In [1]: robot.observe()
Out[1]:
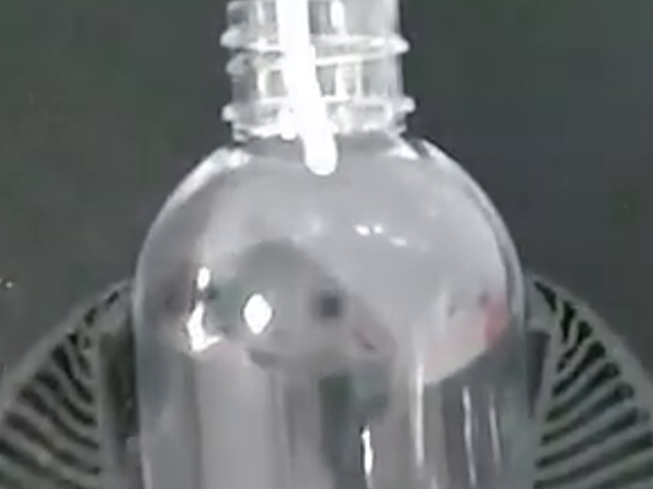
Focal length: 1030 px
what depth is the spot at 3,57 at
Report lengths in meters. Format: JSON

{"result_m": 0.223}

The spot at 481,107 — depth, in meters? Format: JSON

{"result_m": 0.223}

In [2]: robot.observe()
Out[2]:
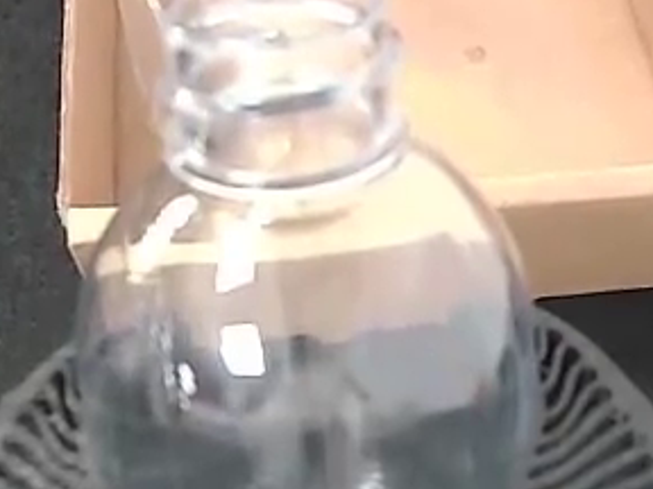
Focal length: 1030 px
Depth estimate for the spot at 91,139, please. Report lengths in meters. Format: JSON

{"result_m": 0.220}

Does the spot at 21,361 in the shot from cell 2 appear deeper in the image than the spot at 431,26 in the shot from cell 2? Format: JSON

{"result": false}

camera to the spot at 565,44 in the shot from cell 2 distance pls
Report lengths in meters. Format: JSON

{"result_m": 0.268}

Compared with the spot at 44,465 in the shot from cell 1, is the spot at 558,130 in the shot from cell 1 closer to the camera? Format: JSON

{"result": false}

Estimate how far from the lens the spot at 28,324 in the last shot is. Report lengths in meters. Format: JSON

{"result_m": 0.234}

